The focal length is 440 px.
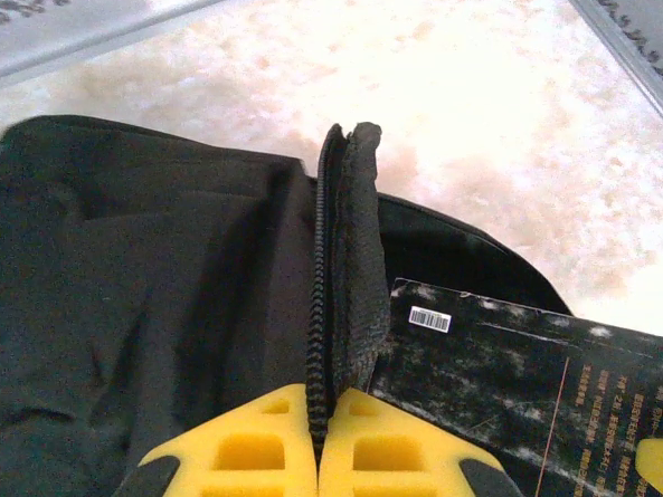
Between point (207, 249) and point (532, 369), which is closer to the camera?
point (532, 369)

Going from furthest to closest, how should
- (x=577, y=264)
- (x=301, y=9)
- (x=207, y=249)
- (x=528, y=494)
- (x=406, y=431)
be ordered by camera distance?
(x=301, y=9) > (x=577, y=264) > (x=207, y=249) > (x=528, y=494) > (x=406, y=431)

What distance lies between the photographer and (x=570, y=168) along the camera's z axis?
464 millimetres

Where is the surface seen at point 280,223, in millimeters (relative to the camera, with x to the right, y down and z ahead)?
(-36, -17, 310)

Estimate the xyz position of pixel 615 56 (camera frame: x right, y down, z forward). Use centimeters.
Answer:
(32.9, -22.3, 51.8)

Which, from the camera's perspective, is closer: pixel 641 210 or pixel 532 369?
pixel 532 369

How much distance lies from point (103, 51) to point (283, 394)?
0.517 m

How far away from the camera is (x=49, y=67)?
0.461 meters

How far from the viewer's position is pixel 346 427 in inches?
2.90

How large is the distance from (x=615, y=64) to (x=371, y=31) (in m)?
0.280

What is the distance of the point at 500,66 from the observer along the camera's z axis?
496 mm

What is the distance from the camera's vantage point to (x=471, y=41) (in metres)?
0.503

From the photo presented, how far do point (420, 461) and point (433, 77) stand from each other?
48.2 centimetres

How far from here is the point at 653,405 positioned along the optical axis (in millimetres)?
202

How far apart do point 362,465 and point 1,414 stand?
29.8 centimetres

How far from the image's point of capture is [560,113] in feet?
1.585

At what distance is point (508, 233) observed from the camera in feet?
1.433

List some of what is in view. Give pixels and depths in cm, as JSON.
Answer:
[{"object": "student bag", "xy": [134, 293], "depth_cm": 28.9}]
